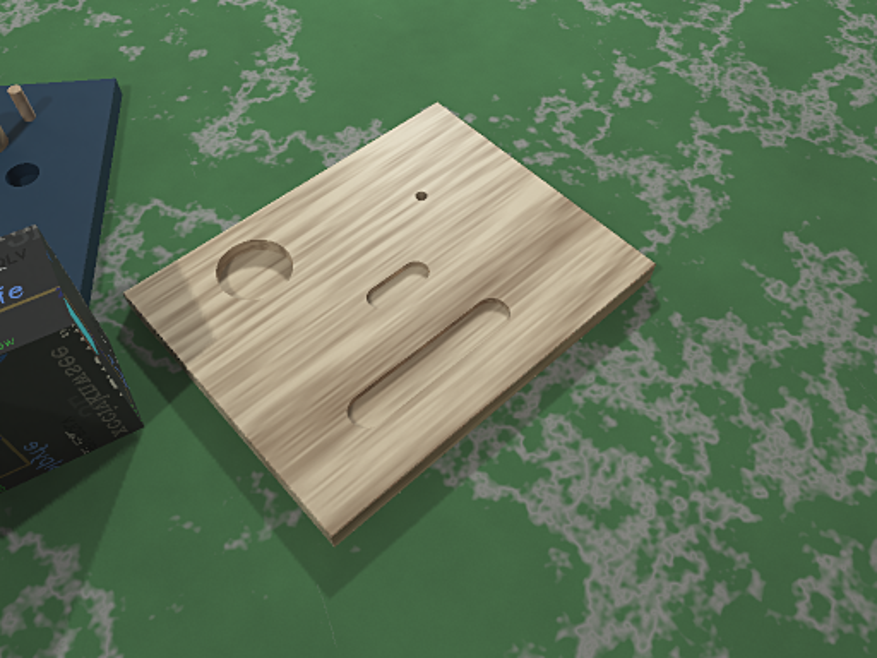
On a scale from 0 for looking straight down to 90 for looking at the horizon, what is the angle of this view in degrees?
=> Approx. 34°.
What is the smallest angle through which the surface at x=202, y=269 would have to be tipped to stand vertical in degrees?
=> Approx. 90°.
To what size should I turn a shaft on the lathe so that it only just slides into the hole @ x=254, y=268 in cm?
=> Approx. 4 cm.
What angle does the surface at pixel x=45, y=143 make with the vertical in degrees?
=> Approx. 90°.
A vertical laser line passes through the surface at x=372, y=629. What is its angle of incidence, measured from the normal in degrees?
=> Approx. 0°.
